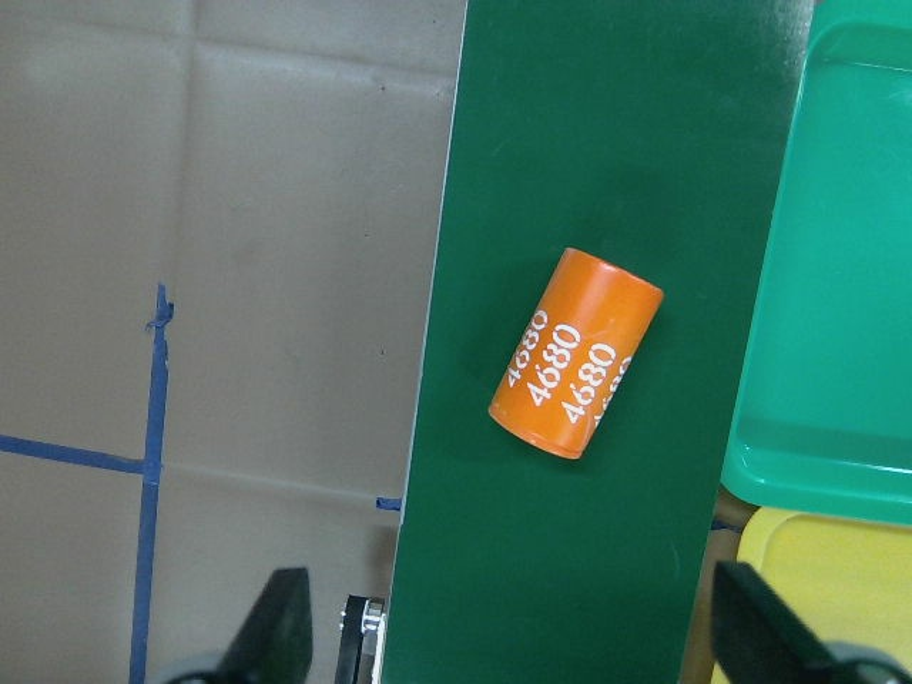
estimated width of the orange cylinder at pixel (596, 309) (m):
0.046
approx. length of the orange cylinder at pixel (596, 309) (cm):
8.3
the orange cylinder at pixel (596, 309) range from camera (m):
0.271
